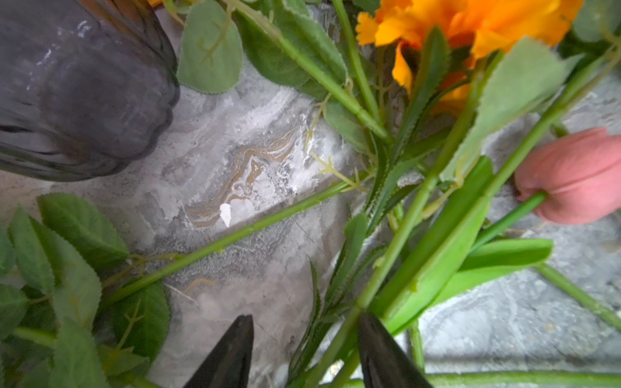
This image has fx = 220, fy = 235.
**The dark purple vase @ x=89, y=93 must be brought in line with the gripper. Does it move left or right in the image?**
right

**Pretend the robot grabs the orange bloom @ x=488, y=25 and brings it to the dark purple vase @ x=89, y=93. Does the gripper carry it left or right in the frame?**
left

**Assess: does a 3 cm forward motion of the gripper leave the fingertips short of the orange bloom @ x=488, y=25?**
no

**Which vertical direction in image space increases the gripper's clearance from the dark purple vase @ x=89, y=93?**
down

